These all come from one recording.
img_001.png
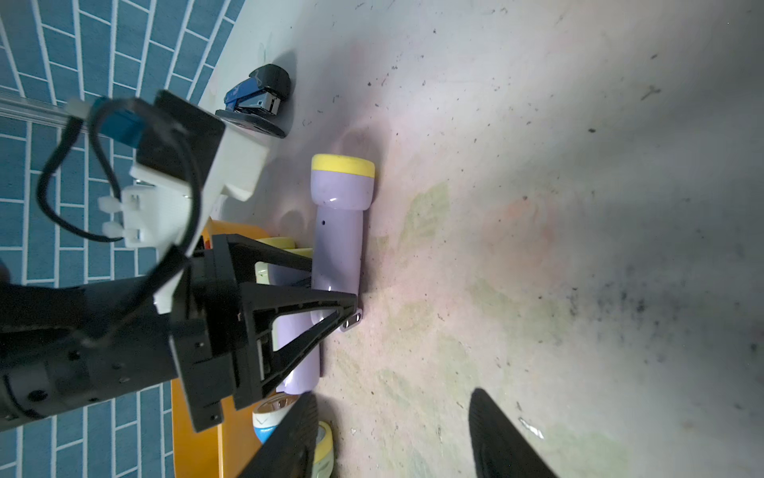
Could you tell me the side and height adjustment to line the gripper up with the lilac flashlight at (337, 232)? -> 3.7 centimetres left and 0.9 centimetres up, then it's aligned.
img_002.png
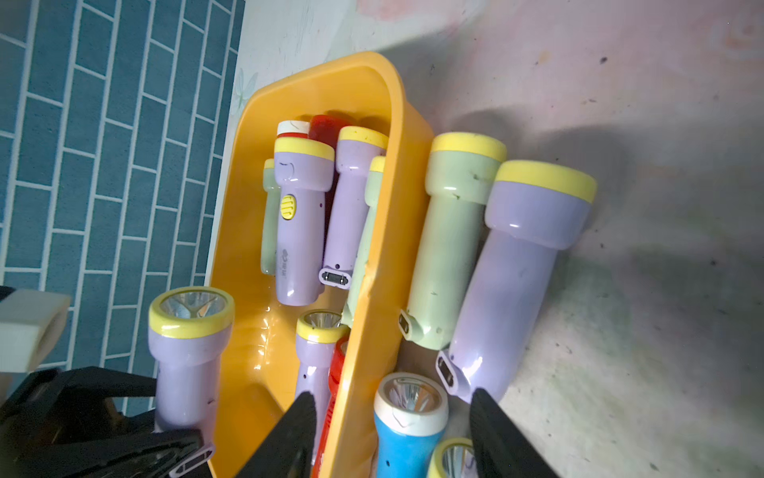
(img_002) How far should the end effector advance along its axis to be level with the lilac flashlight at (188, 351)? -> Roughly 5.8 centimetres.
